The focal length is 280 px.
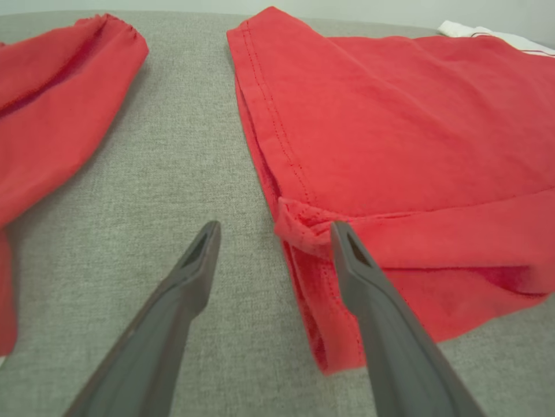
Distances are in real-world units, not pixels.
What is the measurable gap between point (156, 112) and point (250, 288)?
117mm

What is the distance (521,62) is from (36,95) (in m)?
0.372

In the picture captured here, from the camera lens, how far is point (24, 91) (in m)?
0.129

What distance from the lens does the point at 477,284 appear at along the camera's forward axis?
0.126 m

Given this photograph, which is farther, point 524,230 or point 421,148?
point 421,148

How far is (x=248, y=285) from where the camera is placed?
0.120 metres

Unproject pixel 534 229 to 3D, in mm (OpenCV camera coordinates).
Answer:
(128, 10, 139)

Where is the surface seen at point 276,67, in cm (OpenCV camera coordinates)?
(-0.1, -9.5, 18.6)

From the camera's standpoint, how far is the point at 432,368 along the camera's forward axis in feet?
0.188

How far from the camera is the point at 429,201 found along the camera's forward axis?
0.487 feet

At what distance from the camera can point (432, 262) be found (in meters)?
0.121

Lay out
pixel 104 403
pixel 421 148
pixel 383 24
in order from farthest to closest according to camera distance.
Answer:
pixel 383 24 > pixel 421 148 > pixel 104 403

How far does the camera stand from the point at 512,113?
19.8 centimetres

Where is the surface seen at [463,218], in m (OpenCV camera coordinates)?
(0.091, 0.005, 0.138)

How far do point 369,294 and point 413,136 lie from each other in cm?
13.2

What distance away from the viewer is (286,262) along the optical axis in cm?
12.5

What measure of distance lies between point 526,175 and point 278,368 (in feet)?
0.587

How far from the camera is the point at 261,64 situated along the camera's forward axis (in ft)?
0.611

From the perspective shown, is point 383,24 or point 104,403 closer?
point 104,403

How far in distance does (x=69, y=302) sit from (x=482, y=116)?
26.1 cm

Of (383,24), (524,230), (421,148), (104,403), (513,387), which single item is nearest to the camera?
(104,403)

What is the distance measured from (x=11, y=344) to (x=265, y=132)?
0.469 ft
